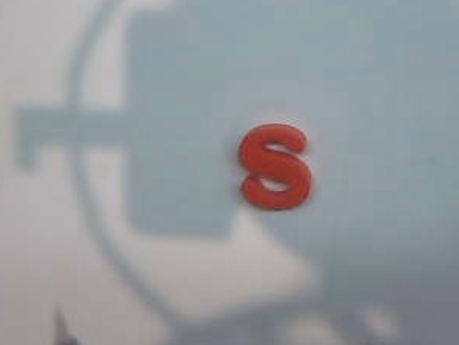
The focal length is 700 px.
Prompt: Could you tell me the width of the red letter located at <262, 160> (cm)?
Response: 1.6 cm

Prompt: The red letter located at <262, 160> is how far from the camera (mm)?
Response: 193 mm

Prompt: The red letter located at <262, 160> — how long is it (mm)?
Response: 24 mm

